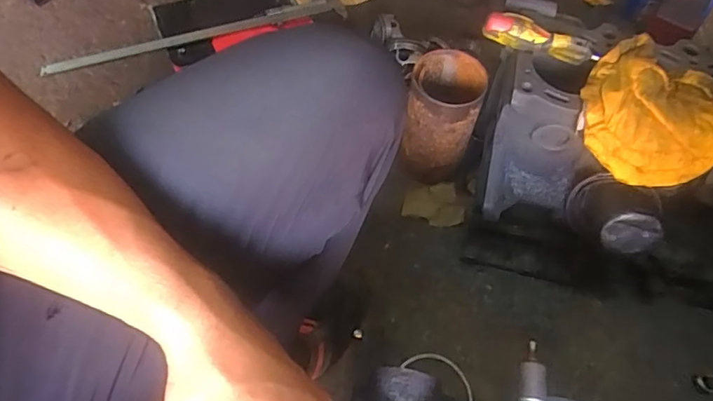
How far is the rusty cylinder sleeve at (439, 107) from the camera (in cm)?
72.5
